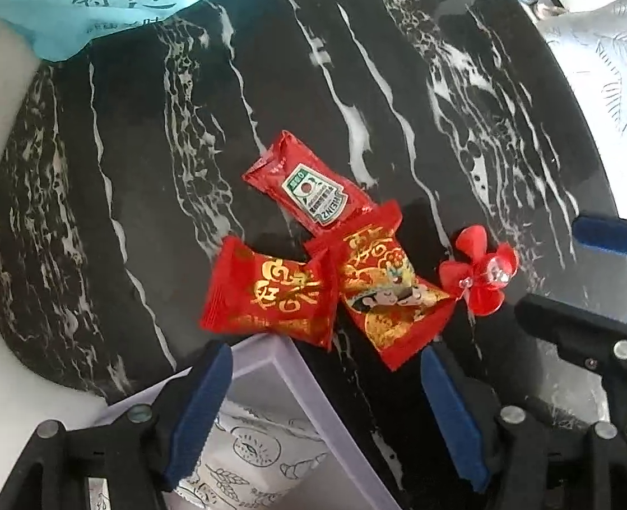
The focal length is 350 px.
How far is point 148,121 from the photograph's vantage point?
0.687 feet

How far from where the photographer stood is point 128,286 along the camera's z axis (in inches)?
8.27

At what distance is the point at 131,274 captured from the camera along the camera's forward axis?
0.687ft

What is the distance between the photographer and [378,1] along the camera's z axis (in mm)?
192

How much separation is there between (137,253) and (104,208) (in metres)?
0.046

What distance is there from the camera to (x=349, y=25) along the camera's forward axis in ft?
0.636

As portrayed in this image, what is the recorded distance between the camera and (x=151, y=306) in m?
0.207

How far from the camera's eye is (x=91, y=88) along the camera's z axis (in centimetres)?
21.7

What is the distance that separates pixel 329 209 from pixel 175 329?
12.2 centimetres

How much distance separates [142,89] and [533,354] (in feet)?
1.075

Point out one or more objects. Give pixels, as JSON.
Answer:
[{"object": "box", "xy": [339, 430]}]

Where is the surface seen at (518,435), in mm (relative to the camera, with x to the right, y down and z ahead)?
(47, 42, 61)

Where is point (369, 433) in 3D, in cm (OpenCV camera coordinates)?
(3.4, 11.3, 19.4)

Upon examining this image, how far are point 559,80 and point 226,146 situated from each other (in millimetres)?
237

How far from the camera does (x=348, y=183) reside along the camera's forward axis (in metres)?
0.190
